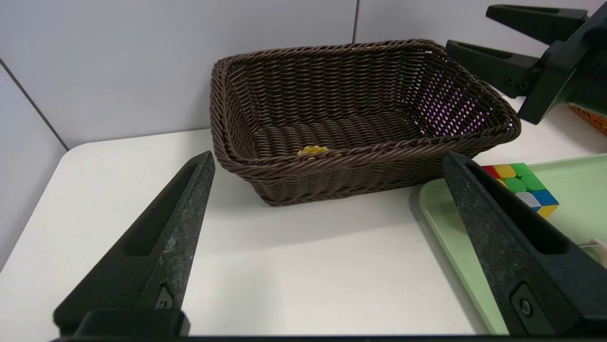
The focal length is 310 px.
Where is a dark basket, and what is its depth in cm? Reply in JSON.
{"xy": [380, 101], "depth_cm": 44.3}
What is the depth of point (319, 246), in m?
0.312
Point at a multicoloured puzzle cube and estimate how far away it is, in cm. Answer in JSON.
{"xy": [513, 175], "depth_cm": 30.1}
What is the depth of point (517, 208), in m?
0.087
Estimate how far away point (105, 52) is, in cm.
35.1
